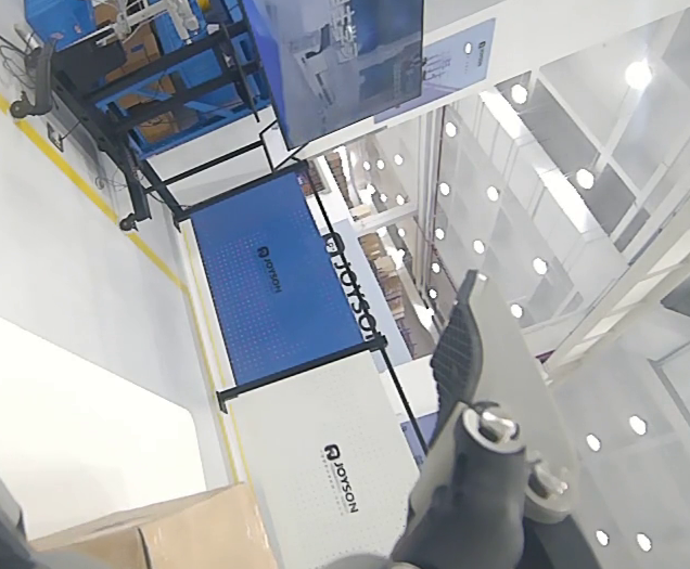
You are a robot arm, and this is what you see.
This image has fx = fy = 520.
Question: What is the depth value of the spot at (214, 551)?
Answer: 39.9 centimeters

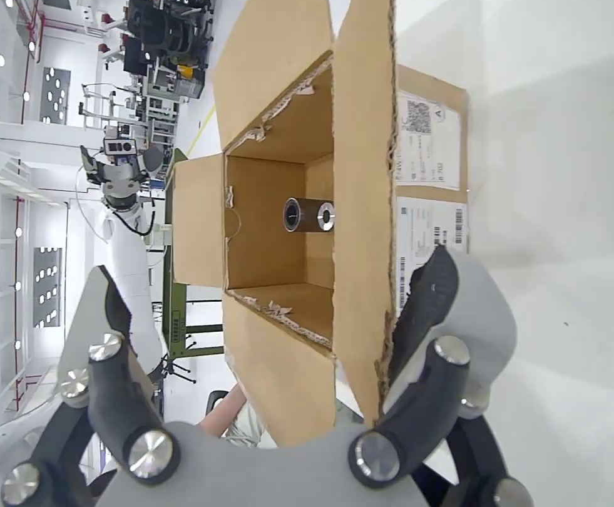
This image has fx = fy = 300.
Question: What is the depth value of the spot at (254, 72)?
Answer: 32.3 centimeters

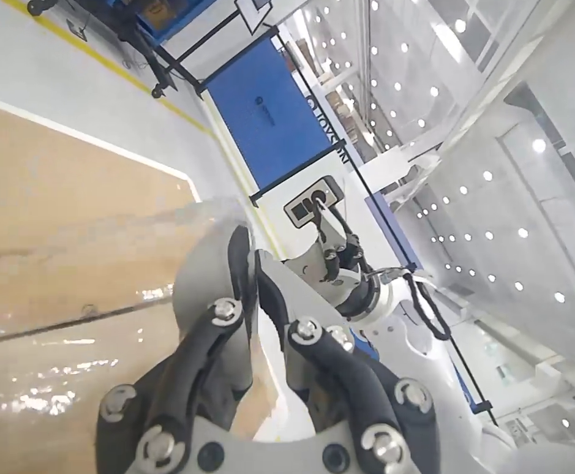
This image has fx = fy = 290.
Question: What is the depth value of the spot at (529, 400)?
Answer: 457.2 centimeters

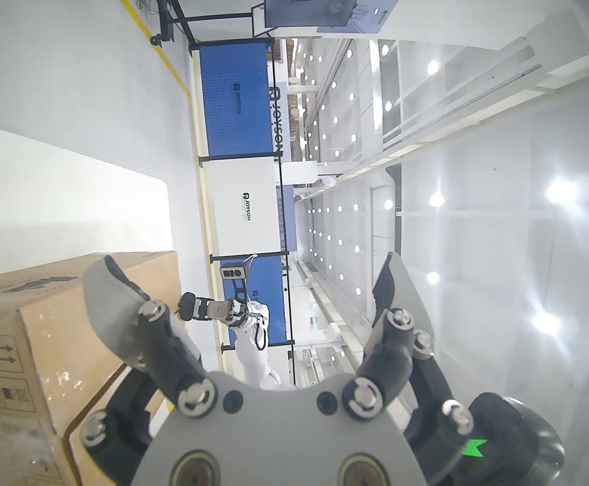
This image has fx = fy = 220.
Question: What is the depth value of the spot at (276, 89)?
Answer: 293.8 centimeters

